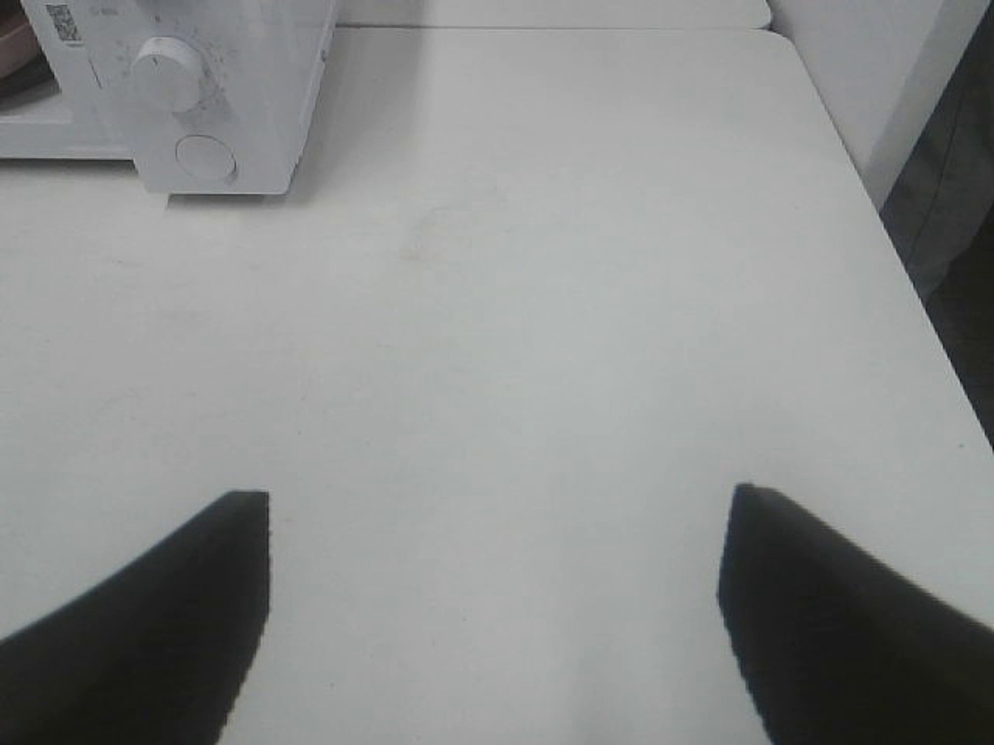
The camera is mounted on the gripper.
forward reach from the fingertips to the button at (x=205, y=155): 39.8 cm.
the button at (x=205, y=155) side-to-side offset from the fingertips: 17.3 cm left.
